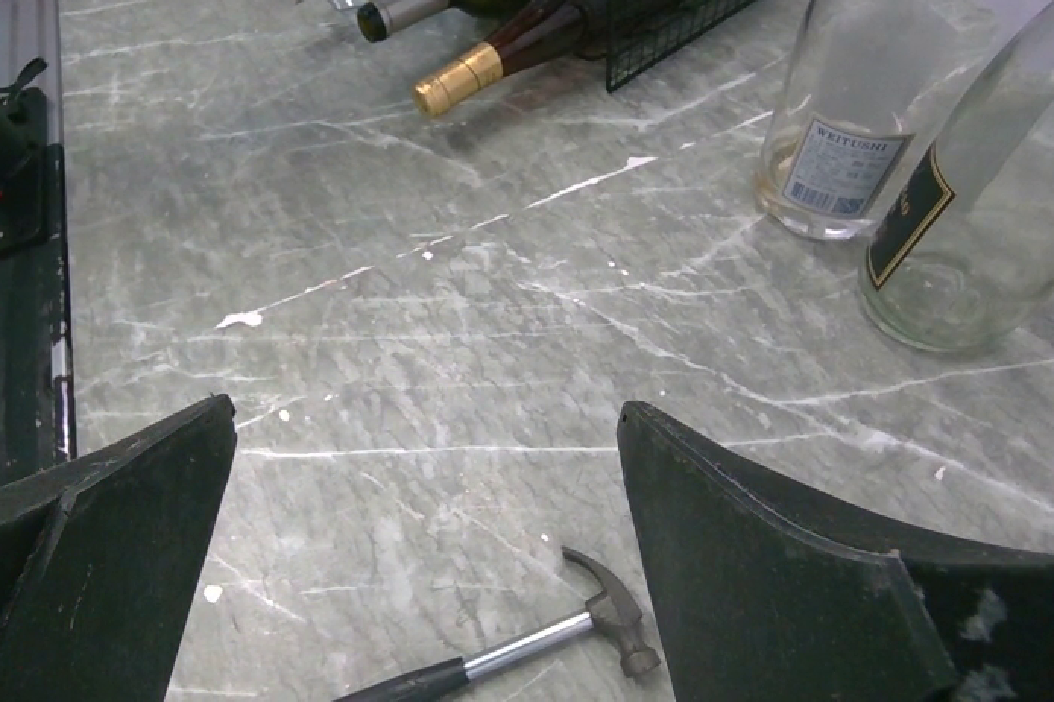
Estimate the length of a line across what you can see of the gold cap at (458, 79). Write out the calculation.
Physical size ~ 6.6 cm
Edge pixels: (418, 106), (496, 56)
Size in the image = sqrt((496 - 418)**2 + (106 - 56)**2) = 93 px
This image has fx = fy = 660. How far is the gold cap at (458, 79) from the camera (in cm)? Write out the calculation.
Distance from the camera = focal length * physical size / size in the image = 660 * 6.6 / 93 = 46.8 cm
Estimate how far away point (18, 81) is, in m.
0.60
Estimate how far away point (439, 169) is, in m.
0.49
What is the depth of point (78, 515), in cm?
8.8
